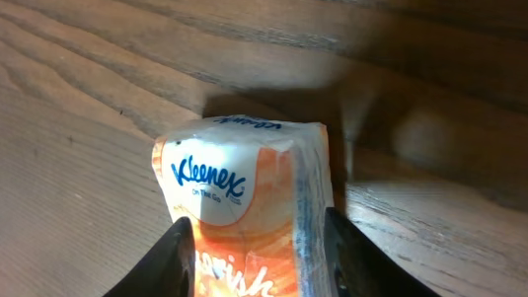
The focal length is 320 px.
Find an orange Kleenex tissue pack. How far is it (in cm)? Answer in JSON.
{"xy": [240, 166], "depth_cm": 8.9}
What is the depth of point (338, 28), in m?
0.095
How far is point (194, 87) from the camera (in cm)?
12.3
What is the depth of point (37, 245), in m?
0.223
